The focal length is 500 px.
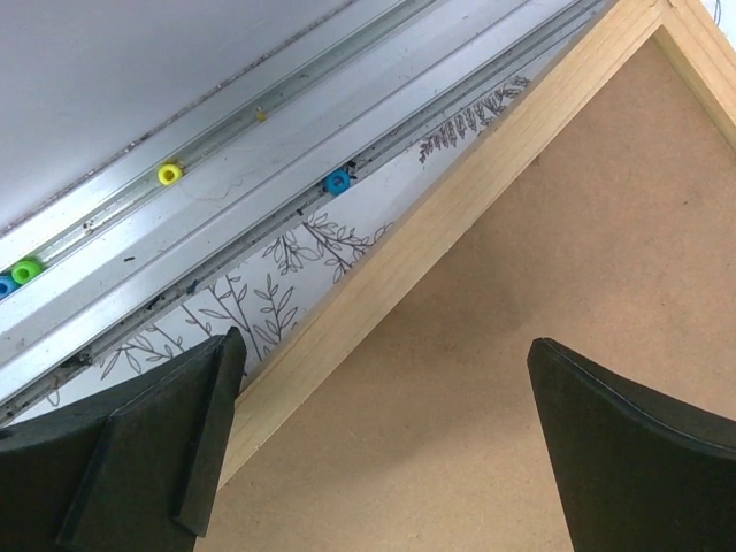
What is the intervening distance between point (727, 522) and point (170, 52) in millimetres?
213

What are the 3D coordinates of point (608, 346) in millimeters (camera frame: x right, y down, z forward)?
(82, 24, 163)

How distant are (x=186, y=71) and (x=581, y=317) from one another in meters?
0.171

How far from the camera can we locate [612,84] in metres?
0.155

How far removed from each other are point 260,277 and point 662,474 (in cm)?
11.7

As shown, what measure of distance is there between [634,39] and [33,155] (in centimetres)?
21.2

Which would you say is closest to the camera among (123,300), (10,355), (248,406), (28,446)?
(28,446)

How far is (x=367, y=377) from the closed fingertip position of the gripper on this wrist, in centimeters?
1.8

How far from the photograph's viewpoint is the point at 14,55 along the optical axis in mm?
184

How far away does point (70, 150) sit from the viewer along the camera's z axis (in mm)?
190

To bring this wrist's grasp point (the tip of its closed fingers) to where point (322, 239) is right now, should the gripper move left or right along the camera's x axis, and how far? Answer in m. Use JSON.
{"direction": "left", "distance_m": 0.020}

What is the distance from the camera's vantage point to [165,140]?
0.195m

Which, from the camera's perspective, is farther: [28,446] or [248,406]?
[248,406]

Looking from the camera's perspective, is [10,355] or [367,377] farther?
[10,355]

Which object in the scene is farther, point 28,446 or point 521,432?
point 521,432

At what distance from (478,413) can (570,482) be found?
0.050 meters

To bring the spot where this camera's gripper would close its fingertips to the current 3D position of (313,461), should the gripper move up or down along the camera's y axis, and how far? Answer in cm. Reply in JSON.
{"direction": "down", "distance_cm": 4.1}

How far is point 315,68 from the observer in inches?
7.75

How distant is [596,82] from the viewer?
0.147 metres

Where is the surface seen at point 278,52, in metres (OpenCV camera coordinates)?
(-0.035, -0.087, 0.195)

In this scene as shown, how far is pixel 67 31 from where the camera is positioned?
185 mm

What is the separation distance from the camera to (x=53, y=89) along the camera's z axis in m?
0.187

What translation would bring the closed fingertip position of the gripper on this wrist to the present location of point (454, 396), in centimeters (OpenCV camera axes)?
(2.3, 1.9, 1.3)

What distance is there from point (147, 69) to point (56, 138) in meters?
0.042

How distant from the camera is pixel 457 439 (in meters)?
0.163

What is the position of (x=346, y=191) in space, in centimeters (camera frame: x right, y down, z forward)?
(-0.6, -2.6, 15.5)

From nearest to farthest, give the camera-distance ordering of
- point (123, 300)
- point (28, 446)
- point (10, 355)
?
point (28, 446) → point (123, 300) → point (10, 355)
